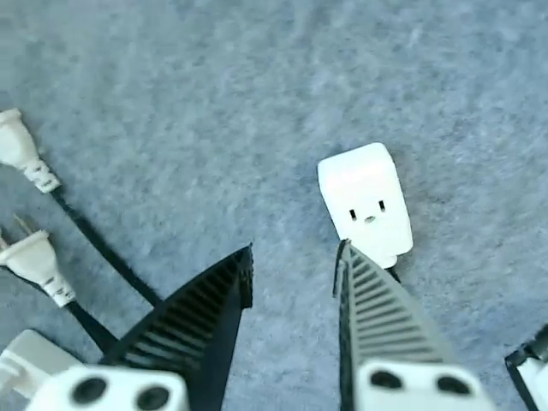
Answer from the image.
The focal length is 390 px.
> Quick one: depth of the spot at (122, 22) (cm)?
16.2 cm.
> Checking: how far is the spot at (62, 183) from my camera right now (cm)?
19.4 cm.
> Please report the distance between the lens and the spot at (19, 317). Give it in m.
0.226 m.
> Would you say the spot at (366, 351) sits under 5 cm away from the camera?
No.
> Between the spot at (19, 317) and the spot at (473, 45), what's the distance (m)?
0.271 m.
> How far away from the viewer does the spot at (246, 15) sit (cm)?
15.7 cm.
